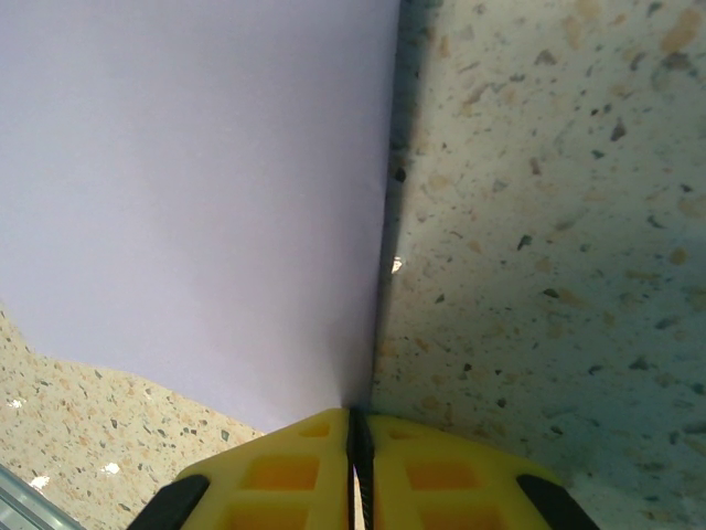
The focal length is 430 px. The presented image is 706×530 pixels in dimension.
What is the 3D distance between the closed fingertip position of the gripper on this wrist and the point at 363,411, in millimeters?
7

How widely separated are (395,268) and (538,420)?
36 mm

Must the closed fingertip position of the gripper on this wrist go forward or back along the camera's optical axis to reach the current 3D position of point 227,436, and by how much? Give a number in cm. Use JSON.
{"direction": "forward", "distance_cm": 1.9}

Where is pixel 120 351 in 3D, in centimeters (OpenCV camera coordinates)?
(-6.5, 2.3, 11.9)

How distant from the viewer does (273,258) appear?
0.280ft

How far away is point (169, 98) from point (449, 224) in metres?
0.059

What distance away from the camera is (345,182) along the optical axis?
0.074 m

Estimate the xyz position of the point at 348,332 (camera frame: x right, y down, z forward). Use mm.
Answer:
(-1, 12, 84)

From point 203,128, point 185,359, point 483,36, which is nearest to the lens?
point 483,36

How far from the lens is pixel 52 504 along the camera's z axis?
0.175 m

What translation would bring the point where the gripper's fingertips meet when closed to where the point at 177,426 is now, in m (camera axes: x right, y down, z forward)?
(-0.051, 0.009, 0.027)

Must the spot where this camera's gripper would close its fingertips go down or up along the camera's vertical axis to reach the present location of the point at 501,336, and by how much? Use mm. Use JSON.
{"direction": "up", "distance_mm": 23}

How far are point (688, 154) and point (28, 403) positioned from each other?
7.88 inches

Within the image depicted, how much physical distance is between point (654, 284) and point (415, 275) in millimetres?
35

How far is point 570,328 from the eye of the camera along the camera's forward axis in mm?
67

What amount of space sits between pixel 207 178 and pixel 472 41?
0.178 ft

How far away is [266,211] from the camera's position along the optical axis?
8.2 cm

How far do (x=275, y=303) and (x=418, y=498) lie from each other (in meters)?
0.047

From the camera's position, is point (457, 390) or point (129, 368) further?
point (129, 368)

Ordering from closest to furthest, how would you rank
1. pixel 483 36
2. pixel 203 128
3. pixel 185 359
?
pixel 483 36
pixel 203 128
pixel 185 359

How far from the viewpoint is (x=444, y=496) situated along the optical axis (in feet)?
0.190

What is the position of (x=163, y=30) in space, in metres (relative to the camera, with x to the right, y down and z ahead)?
(-0.035, -0.044, 0.079)

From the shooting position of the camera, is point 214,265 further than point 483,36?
Yes

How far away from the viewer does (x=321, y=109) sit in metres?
0.071

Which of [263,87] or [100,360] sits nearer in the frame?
[263,87]

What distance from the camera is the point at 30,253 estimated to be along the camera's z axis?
0.398 ft

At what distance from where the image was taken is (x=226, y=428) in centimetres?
11.1
